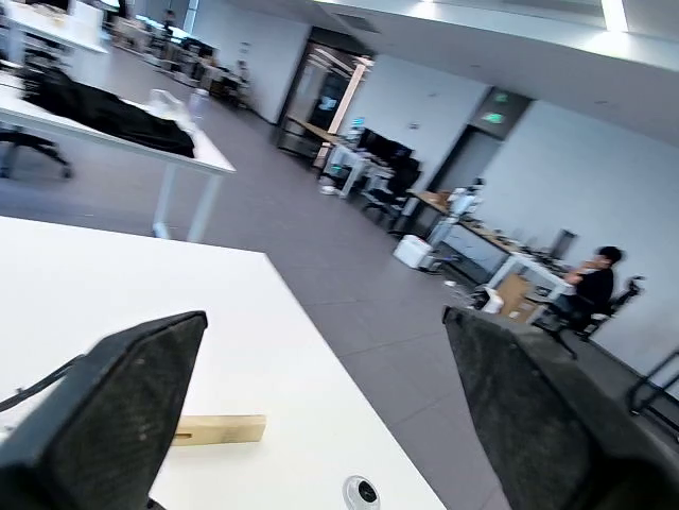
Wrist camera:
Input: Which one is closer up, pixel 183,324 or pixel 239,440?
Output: Pixel 183,324.
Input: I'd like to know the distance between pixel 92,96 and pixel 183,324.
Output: Approximately 1250mm.
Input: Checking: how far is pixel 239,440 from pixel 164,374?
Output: Approximately 391mm.
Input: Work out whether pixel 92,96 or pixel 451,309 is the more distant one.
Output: Pixel 92,96.
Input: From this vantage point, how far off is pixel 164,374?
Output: Approximately 75mm.
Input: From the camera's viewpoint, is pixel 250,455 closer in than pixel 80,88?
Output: Yes.
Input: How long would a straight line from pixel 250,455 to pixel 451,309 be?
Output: Approximately 400mm.
